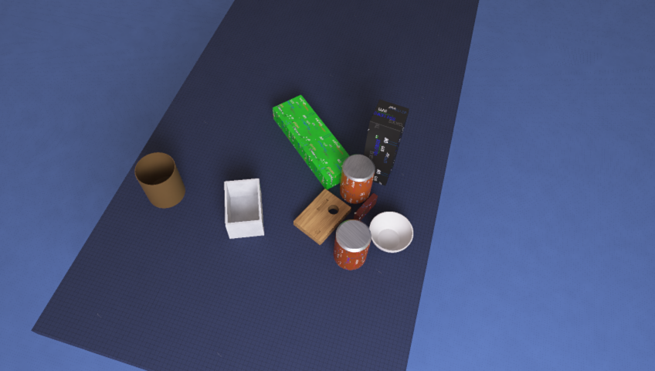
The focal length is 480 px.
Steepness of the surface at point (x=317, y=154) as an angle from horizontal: 0°
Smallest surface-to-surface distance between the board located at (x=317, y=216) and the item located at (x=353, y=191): 13 mm
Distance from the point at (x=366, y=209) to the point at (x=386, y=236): 78 mm
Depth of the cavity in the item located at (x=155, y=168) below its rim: 100 mm
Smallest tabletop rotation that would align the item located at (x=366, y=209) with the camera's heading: 36°
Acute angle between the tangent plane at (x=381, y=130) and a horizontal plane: 90°
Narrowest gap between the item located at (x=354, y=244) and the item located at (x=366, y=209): 44 mm
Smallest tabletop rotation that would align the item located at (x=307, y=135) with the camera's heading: 36°
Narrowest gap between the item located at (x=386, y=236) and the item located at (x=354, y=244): 14 mm
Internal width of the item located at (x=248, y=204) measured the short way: 69 mm
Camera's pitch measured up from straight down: 31°
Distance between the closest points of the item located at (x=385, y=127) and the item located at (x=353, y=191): 7 mm
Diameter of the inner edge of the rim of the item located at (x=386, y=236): 94 mm
